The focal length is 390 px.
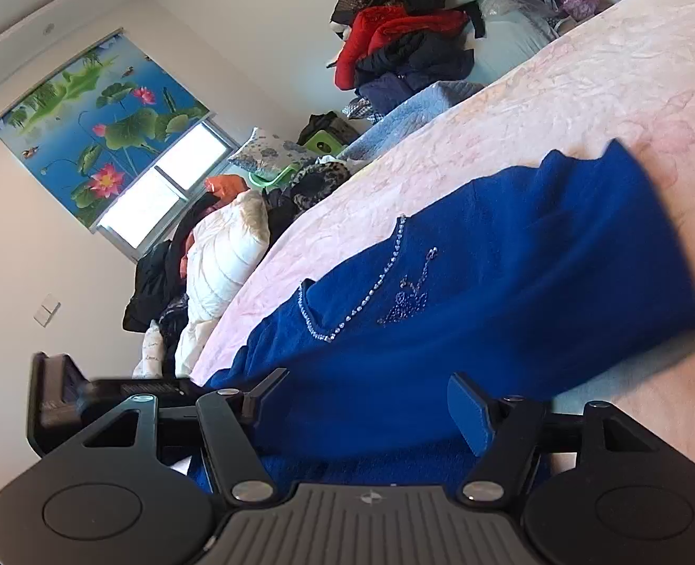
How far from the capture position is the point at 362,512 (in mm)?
52

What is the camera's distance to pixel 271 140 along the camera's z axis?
7.771ft

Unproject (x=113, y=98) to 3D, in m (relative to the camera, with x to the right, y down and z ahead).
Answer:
(-1.596, -1.234, 2.101)

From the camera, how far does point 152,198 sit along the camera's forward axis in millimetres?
2221

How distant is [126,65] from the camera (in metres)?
2.17

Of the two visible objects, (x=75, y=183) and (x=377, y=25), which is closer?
(x=377, y=25)

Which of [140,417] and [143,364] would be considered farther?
[143,364]

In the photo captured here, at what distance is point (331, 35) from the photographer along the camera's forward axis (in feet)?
7.13

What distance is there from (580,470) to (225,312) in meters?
0.86

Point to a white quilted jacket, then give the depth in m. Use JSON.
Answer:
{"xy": [216, 259], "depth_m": 0.897}

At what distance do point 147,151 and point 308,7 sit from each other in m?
1.38

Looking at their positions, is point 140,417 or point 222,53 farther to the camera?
point 222,53

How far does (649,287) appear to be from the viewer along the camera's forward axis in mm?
134

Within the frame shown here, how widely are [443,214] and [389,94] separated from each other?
4.482 feet

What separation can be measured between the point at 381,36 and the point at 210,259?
1.17m

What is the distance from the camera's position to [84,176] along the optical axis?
193.9 cm

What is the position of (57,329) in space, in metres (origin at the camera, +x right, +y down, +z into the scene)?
(-1.603, 0.252, 1.725)

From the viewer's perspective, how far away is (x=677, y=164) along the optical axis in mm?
160
